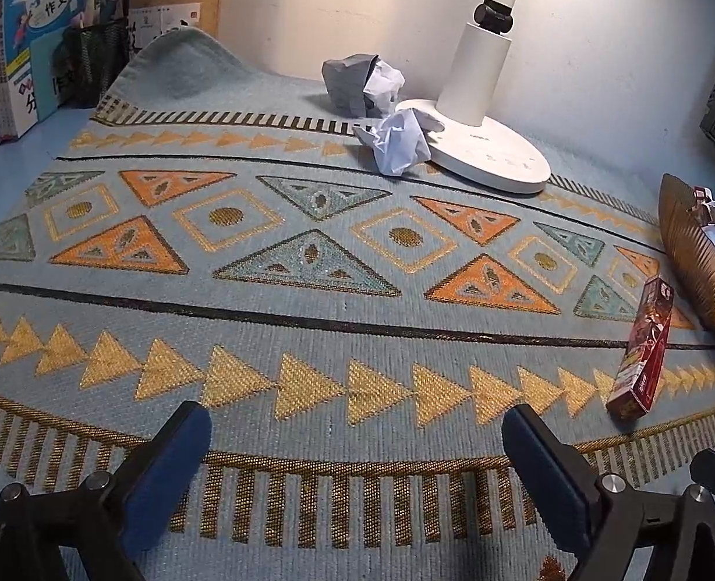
Question: Can the camera see the white desk lamp right now? Answer in JSON.
Answer: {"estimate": true}

Question: Find a grey wad. Give the pixel, then the depth in mm. Answer in JSON.
Answer: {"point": [352, 81], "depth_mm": 278}

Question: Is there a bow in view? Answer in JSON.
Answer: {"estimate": false}

Question: Tell me the distance from the camera to the surface at [94, 127]. [mm] Answer in JSON.
Answer: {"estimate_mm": 228}

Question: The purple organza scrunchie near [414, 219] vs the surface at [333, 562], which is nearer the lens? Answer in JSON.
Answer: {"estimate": null}

